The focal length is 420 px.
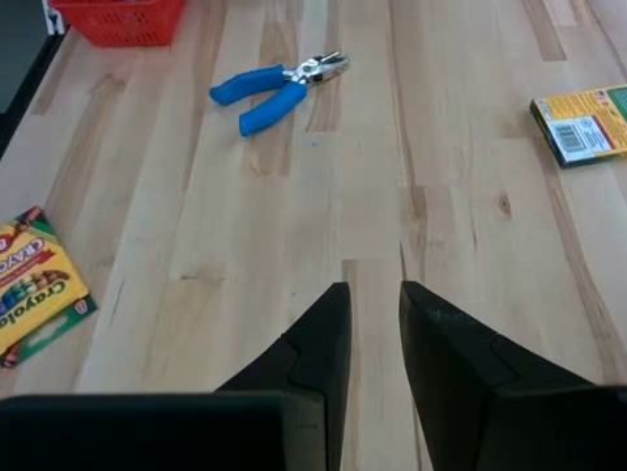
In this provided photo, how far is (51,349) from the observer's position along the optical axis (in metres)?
0.314

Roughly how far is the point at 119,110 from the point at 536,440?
0.465m

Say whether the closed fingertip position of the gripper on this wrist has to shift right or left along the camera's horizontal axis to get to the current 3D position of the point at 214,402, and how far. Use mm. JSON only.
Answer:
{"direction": "left", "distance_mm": 26}

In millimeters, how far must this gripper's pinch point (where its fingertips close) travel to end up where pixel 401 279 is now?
206

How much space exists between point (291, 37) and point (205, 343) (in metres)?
0.334

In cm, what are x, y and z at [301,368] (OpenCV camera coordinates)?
(-0.2, 2.0, 6.5)

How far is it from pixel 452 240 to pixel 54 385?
0.983ft

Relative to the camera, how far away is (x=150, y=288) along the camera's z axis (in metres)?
0.329

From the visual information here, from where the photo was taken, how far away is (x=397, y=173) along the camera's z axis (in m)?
0.355

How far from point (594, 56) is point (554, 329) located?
11.42 inches

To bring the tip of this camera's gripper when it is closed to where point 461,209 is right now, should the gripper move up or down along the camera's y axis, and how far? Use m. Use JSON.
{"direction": "up", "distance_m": 0.038}

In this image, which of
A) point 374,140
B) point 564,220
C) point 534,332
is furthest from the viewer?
point 374,140

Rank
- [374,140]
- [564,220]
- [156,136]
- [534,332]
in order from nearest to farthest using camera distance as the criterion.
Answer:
[534,332] < [564,220] < [374,140] < [156,136]

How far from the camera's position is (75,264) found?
34.8 centimetres

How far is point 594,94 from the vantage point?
359mm

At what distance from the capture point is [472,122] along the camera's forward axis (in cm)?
37.3

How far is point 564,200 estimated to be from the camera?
32.2 cm

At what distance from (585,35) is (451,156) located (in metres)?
0.218

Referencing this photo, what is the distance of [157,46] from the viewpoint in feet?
1.558

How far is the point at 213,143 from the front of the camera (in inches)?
15.57

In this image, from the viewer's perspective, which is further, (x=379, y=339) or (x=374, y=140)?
(x=374, y=140)

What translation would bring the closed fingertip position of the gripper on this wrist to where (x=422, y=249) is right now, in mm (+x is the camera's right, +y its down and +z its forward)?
(65, -7, 209)

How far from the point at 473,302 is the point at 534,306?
0.042 metres

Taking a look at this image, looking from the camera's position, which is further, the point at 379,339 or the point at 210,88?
the point at 210,88

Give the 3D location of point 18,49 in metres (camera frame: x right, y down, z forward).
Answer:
(-1.339, -0.849, 2.007)

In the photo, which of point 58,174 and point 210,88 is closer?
point 58,174

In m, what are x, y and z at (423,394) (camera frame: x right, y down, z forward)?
(0.024, 0.034, 0.091)
